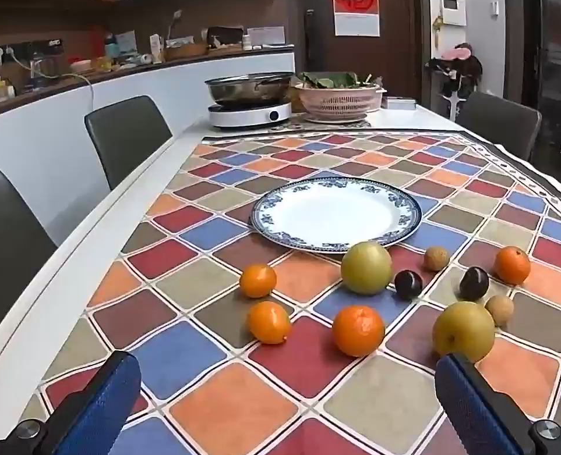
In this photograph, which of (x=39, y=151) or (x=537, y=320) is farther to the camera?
(x=39, y=151)

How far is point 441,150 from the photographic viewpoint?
2.402 feet

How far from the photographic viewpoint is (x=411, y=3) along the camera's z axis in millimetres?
2133

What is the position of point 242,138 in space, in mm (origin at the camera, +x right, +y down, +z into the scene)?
(-99, -230, 899)

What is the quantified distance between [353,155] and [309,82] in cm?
46.6

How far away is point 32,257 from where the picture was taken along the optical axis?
0.726m

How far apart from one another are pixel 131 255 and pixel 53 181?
92.2cm

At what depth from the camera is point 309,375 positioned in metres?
0.245

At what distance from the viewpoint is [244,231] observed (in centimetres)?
45.1

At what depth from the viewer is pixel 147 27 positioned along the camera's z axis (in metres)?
2.059

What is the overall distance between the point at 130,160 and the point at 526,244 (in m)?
0.995

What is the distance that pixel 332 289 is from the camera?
335 mm

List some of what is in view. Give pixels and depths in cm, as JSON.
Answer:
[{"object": "worktop", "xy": [187, 149], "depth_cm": 85.6}, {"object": "chequered cloth", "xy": [292, 440], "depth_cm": 19.8}]

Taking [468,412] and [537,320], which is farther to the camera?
[537,320]

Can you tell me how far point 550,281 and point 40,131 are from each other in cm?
136.7

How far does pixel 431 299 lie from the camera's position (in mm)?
306

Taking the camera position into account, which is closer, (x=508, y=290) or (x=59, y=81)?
(x=508, y=290)

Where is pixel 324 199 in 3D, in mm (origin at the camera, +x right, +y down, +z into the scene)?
(62, -40, 508)
